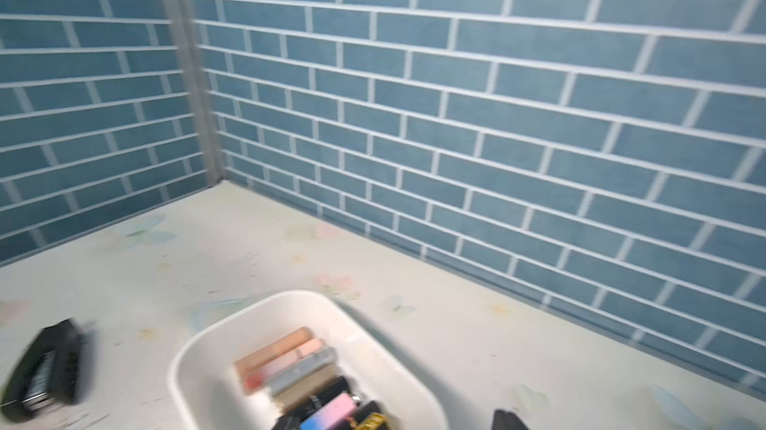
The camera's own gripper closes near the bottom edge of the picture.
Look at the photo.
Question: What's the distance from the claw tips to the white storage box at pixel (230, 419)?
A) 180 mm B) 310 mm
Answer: B

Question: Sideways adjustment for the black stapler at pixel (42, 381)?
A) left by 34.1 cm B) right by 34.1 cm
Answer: A

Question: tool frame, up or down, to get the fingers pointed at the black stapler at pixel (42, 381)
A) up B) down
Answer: B

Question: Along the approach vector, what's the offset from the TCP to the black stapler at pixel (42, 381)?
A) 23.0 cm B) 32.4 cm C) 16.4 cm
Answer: C

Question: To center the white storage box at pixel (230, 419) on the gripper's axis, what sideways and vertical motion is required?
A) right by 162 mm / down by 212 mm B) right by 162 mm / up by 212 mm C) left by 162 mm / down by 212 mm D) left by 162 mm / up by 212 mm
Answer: C

